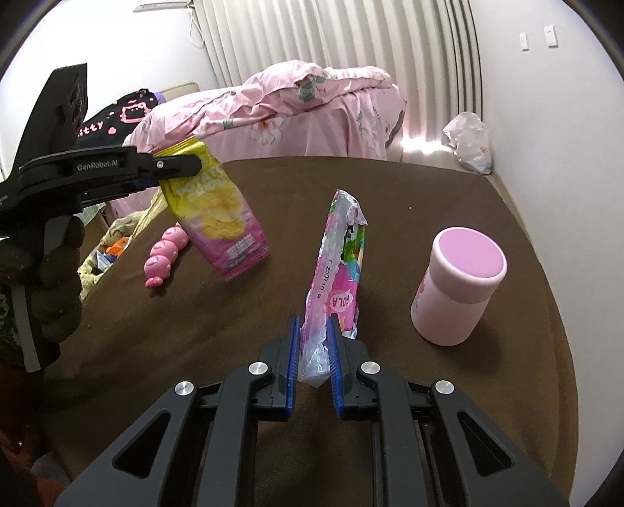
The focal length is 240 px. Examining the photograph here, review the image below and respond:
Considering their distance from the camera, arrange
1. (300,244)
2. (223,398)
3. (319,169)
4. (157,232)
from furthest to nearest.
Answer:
(319,169)
(157,232)
(300,244)
(223,398)

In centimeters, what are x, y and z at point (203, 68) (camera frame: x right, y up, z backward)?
(-126.9, 225.3, -191.3)

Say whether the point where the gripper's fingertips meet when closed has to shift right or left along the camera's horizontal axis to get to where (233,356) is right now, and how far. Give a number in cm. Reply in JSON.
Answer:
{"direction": "left", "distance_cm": 5.8}

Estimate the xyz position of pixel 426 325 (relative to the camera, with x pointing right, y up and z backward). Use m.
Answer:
(0.076, -0.042, -0.144)

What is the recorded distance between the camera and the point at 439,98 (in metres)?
1.488

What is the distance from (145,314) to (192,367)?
3.45 inches

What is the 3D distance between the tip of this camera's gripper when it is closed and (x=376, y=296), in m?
0.074

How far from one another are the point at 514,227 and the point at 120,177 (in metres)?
0.407

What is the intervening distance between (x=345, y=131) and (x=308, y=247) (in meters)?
0.388

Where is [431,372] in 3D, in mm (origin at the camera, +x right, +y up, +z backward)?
(77, -71, -131)

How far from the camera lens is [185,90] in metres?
1.782

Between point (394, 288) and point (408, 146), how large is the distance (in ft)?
6.839

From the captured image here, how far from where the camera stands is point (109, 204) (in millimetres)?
1197

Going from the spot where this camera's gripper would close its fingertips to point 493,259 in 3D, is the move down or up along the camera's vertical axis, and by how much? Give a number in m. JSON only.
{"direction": "up", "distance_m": 0.038}

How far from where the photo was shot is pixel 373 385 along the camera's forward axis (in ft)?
0.231

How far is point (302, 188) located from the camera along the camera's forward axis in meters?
0.332

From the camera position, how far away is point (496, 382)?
0.370 ft

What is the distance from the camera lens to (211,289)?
207 millimetres

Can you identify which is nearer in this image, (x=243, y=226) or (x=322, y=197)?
(x=243, y=226)

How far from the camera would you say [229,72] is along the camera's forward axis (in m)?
1.976

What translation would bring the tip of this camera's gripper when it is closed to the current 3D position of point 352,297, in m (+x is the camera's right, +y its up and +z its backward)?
(0.022, 0.016, -0.007)

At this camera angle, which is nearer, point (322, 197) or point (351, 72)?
point (322, 197)

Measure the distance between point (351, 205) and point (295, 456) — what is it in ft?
0.490

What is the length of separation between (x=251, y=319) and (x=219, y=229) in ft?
0.258

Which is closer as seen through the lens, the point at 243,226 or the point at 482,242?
the point at 482,242

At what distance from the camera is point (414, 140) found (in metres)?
1.847

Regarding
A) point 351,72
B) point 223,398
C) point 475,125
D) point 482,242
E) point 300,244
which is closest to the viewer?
point 223,398
